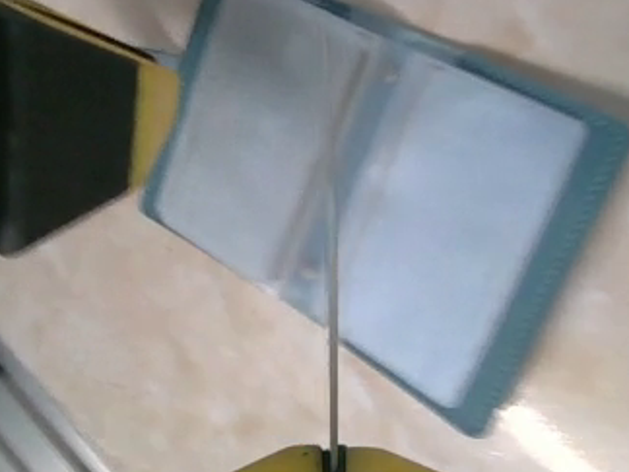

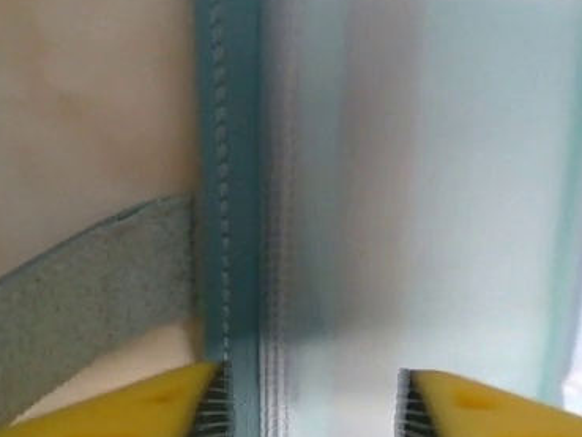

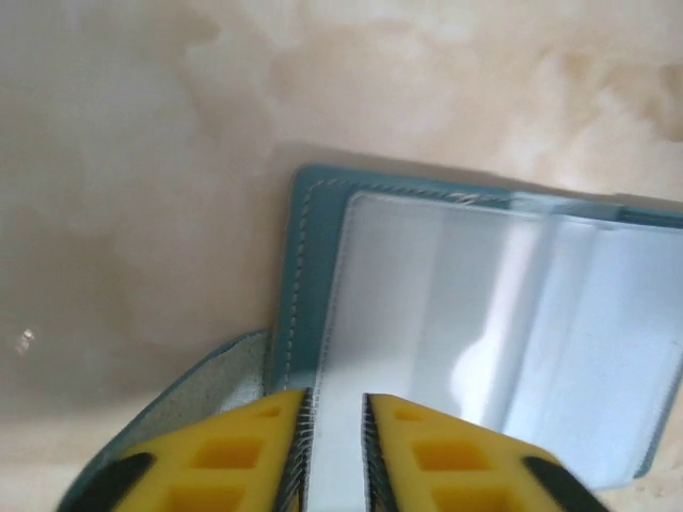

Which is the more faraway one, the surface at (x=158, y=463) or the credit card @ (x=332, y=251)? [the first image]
The surface at (x=158, y=463)

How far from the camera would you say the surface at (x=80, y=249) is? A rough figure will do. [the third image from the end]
33 centimeters

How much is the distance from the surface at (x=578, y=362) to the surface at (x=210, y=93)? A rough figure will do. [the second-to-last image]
9 centimeters

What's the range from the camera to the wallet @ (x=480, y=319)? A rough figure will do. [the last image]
11 centimeters

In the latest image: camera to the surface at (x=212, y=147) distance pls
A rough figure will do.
9 centimeters

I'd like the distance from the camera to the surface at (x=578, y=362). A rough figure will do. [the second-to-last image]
13 centimeters

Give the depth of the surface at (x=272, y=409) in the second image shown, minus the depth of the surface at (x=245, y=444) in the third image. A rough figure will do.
4 centimeters

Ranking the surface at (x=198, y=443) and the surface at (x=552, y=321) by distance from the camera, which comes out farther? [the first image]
The surface at (x=198, y=443)

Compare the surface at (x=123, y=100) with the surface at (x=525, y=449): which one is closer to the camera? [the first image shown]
The surface at (x=123, y=100)

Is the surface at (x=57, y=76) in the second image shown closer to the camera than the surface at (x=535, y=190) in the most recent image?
Yes

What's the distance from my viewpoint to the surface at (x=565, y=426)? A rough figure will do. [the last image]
14 centimeters

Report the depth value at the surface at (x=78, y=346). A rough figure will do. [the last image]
9 centimeters

